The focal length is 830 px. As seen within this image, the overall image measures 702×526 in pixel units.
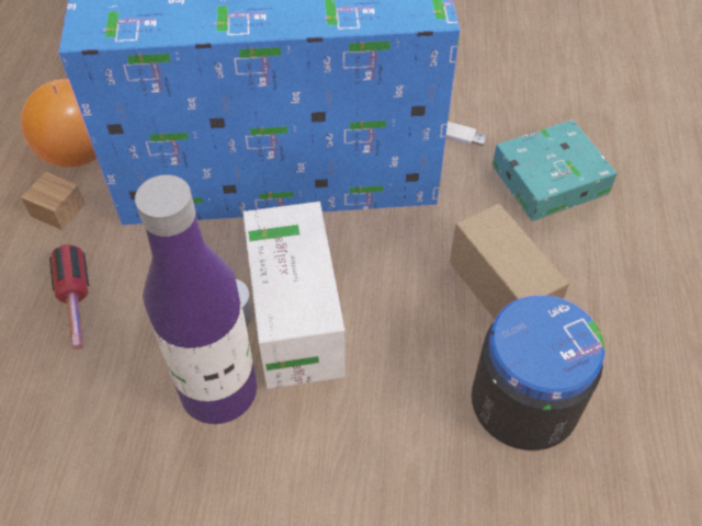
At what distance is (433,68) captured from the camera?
2.019 ft

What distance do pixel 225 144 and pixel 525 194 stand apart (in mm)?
266

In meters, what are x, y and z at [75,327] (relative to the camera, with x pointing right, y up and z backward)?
(-0.218, -0.051, -0.651)

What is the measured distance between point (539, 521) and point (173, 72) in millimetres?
413

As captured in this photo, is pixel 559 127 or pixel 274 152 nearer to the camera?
pixel 274 152

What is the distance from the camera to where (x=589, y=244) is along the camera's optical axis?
2.366 feet

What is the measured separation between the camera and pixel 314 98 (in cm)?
62.9

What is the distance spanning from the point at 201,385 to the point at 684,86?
0.582 meters

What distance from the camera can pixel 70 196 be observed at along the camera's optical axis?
72.3 cm

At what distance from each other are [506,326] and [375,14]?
242 mm

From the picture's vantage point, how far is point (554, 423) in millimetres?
567

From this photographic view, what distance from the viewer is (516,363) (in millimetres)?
545

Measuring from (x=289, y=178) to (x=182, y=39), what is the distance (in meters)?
0.161

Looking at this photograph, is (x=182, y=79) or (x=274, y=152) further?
(x=274, y=152)

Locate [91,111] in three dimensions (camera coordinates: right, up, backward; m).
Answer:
(-0.195, 0.114, -0.621)

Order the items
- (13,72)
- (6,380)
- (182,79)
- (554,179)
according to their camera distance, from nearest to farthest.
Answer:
(182,79)
(6,380)
(554,179)
(13,72)

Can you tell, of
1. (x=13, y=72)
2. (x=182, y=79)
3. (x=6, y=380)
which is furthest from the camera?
(x=13, y=72)

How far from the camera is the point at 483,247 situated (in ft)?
2.134

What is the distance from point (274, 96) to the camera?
62.5 cm

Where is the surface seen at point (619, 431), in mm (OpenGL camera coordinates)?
(201, -126, -619)

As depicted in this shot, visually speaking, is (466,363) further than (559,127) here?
No

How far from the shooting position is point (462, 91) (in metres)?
0.834

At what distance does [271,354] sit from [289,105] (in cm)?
19.1
